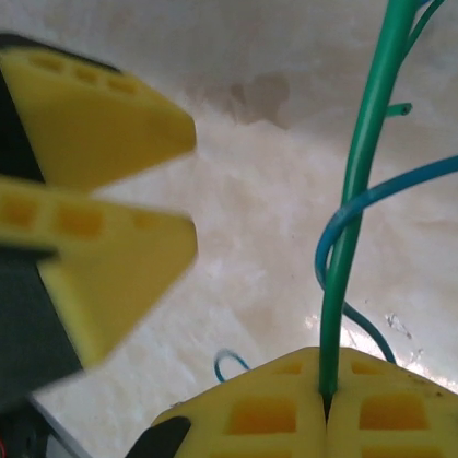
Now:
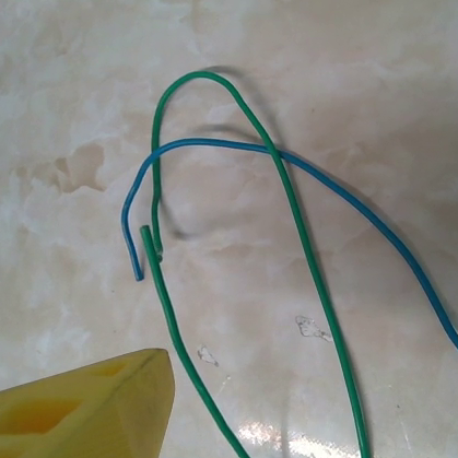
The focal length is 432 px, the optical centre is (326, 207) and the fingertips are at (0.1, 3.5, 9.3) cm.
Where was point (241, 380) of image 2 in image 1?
[436, 357]
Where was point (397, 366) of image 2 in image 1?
out of view
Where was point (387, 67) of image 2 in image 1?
out of view
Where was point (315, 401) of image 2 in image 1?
out of view
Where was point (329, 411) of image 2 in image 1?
out of view
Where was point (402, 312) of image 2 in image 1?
out of view
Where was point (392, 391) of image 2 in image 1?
out of view
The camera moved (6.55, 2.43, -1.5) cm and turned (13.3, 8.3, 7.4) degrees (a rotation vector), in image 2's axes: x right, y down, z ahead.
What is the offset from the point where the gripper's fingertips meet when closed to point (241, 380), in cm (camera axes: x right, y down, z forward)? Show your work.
In image 1: (436, 357)
Lens distortion: small
Without the rotation = (436, 357) rotated by (-13.3, -8.3, -7.4) degrees = (406, 461)
Disparity in x = 406 - 241 = 165 px
Pixels from centre = 406 - 326 = 80 px
Depth = (focal length · move right - pixels from centre · move ahead) / disparity = (432 · 6.55 - 80 · (-1.5)) / 165 = (2829.6 - (-120)) / 165 = 2949.6 / 165 = 17.9 cm
Right of the camera = (x - centre x) · depth / focal length = (241 - 326) · 17.9 / 432 = -3.5 cm
Down from the camera = (y - centre y) · depth / focal length = (380 - 207) · 17.9 / 432 = 7.2 cm
Offset = (right, down, depth) - fingertips = (-3.5, 7.2, 17.9) - (0.1, 3.5, 9.3) = (-3.6, 3.7, 8.6) cm
Is that point where the fingertips would close? no
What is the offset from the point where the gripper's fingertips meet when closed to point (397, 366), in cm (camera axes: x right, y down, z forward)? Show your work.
In image 1: out of view, so can't triangulate
Depth ≈ 15.1 cm
Right of the camera = (x - centre x) · depth / focal length = (397 - 326) · 15.1 / 432 = 2.5 cm
Down from the camera = (y - centre y) · depth / focal length = (366 - 207) · 15.1 / 432 = 5.6 cm
Offset = (right, down, depth) - fingertips = (2.5, 5.6, 15.1) - (0.1, 3.5, 9.3) = (2.4, 2.1, 5.8) cm
Is that point where the fingertips would close? no
